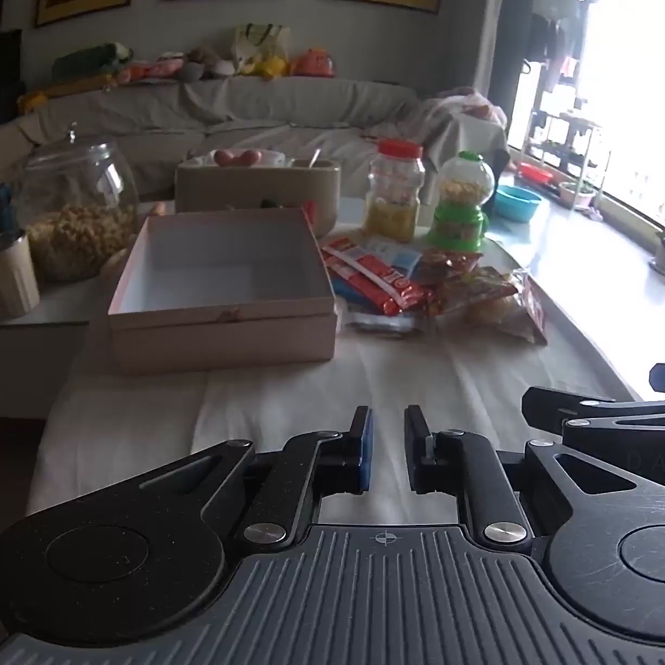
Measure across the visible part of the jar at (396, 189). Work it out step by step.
True span ≈ 7.2 cm
Opposite edges: (370, 185), (418, 194)
Apparent span = √((418 − 370)² + (194 − 185)²) = 49 px
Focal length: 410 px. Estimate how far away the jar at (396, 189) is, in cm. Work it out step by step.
Distance from the camera = focal length × true span ÷ apparent span = 410 × 7.2 ÷ 49 = 60.2 cm
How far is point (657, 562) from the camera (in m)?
0.044
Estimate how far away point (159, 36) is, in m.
1.612
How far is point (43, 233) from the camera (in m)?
0.541
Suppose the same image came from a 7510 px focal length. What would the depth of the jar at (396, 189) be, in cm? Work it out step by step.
Distance from the camera = focal length × true span ÷ apparent span = 7510 × 7.2 ÷ 49 = 1103.5 cm
